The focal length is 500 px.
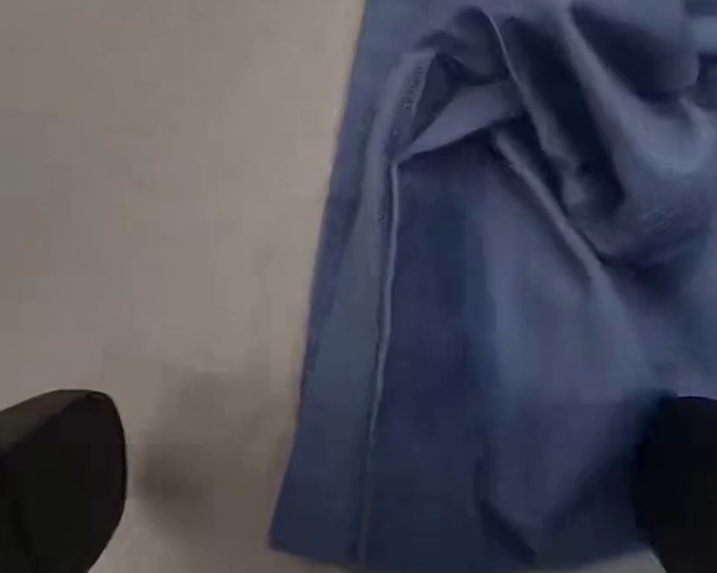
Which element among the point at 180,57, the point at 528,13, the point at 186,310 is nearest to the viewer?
the point at 528,13

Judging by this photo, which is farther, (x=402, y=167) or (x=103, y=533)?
(x=402, y=167)

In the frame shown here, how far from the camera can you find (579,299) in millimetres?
101

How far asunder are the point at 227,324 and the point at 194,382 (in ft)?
0.05

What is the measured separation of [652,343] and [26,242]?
0.552 feet

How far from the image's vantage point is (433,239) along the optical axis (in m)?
0.11

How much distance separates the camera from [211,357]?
0.11m

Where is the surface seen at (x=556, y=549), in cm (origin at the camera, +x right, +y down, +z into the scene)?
(3.8, 5.6, 9.0)

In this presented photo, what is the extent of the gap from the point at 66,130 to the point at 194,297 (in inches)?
3.01

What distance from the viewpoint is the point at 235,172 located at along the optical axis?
0.404 feet

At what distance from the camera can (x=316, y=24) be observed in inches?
5.23

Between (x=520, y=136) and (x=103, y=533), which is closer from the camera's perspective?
(x=103, y=533)

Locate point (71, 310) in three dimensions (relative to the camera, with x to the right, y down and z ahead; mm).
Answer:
(-76, 10, 120)

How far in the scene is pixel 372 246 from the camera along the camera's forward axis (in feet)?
0.37

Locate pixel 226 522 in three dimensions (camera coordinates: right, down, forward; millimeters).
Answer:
(-29, 54, 103)

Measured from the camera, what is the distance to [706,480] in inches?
2.68

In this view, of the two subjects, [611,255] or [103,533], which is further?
[611,255]

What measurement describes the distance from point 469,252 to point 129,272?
0.08 metres

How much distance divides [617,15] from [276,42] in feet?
0.32

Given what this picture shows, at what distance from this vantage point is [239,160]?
0.406 ft

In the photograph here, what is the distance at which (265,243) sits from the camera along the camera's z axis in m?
0.12

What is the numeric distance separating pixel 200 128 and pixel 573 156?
0.321 feet

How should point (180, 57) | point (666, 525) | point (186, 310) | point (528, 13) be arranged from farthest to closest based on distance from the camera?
point (180, 57) → point (186, 310) → point (528, 13) → point (666, 525)
